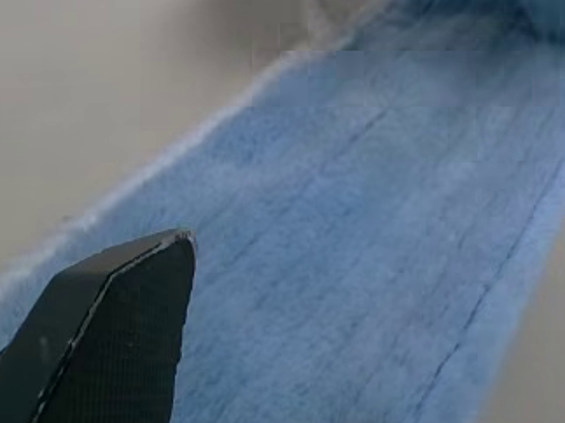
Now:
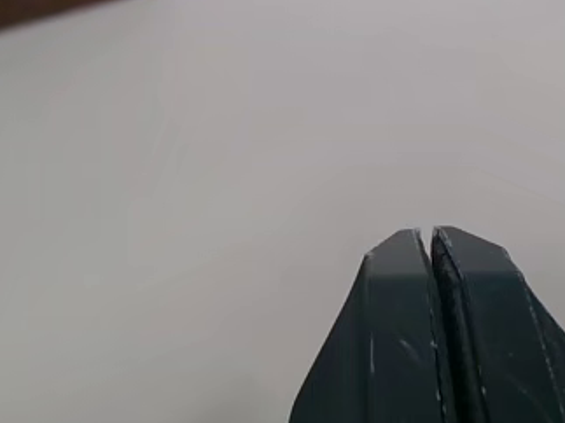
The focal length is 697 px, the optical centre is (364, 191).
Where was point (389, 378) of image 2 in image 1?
on the gripper
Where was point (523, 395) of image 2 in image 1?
on the gripper
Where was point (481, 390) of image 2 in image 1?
on the gripper
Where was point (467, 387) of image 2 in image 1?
on the gripper
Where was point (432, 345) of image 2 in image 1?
on the gripper
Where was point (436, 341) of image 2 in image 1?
on the gripper
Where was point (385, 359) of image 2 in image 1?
on the gripper
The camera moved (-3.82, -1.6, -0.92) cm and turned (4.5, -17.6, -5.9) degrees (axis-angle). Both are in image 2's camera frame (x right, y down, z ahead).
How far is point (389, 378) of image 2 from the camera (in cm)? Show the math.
In image 1: it moves with the camera, so can't triangulate
Depth by eye ≈ 6.5 cm
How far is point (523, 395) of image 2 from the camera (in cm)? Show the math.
In image 1: it moves with the camera, so can't triangulate
Depth by eye ≈ 6.3 cm
